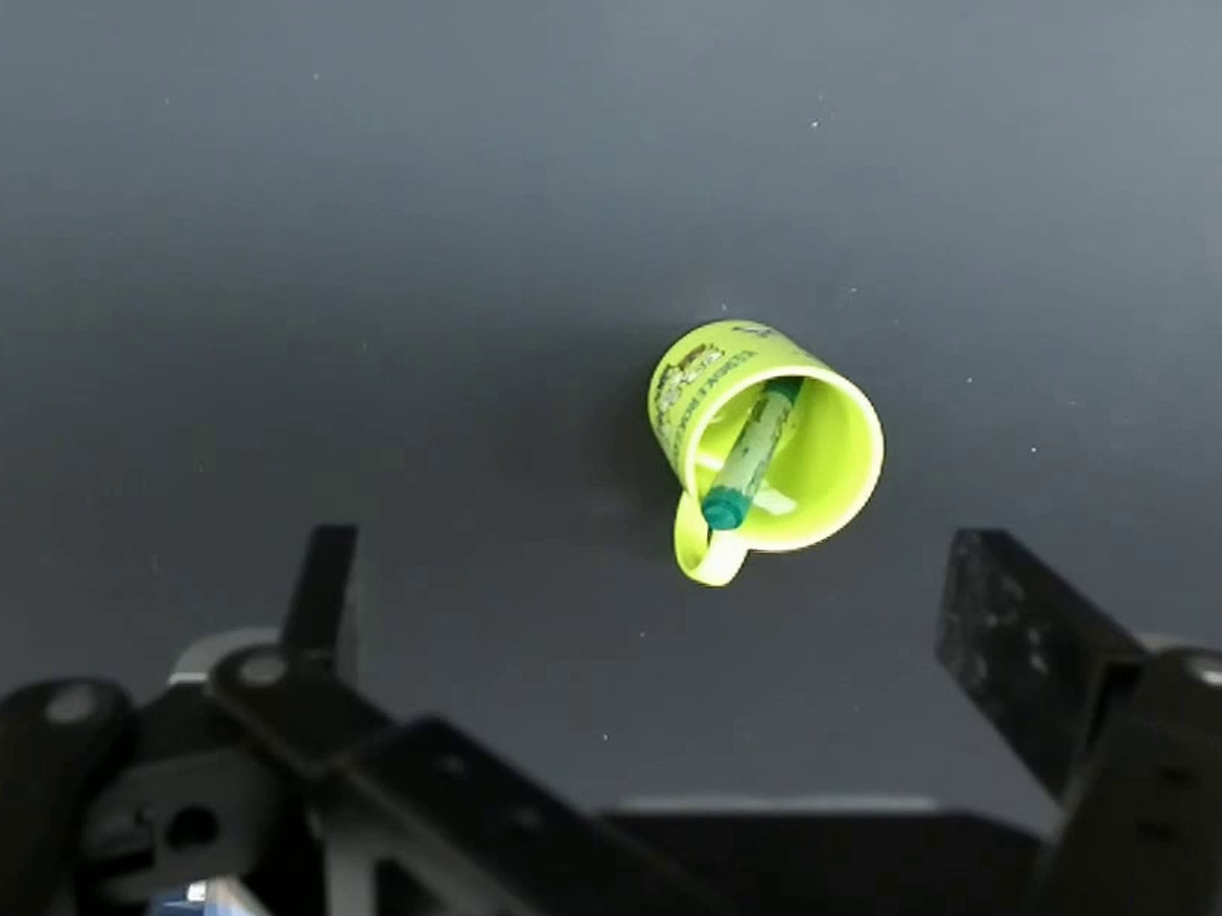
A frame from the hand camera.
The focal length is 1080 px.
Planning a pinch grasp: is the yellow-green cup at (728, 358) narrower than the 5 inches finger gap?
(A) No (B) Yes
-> (B) Yes
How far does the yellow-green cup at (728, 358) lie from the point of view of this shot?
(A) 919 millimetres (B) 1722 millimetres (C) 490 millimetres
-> (C) 490 millimetres
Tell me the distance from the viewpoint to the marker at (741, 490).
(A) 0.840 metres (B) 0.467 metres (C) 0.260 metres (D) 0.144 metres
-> (B) 0.467 metres
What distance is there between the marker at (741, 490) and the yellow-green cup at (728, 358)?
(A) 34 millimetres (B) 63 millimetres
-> (B) 63 millimetres
